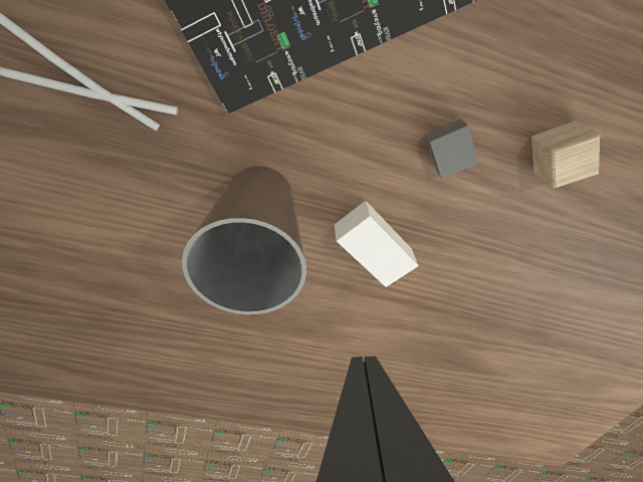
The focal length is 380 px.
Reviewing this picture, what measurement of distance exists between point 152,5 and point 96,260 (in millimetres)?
237

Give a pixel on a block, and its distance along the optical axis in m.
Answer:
[451, 149], 0.303 m

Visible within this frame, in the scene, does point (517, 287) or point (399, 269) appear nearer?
point (399, 269)

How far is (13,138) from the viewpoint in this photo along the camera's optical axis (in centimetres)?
30.4

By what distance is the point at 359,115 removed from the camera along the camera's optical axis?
30.3 centimetres

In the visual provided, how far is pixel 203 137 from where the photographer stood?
308 mm

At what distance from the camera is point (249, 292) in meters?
0.287

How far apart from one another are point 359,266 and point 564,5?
0.260 meters

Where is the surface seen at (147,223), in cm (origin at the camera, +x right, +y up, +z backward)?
(-16.0, 1.6, -35.2)

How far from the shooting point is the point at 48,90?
285 mm

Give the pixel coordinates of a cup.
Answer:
(248, 251)

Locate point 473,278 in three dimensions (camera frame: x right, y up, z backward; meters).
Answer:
(0.160, -0.040, -0.402)

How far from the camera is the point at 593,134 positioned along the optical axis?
0.286m

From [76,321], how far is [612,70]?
1.801 ft

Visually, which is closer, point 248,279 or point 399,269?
point 248,279

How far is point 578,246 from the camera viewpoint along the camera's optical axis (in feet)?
1.256

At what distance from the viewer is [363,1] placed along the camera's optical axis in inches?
9.84

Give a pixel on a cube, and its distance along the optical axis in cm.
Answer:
[566, 154], 28.9 cm

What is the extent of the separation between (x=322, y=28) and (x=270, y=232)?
16.4cm

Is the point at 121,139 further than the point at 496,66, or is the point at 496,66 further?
the point at 121,139
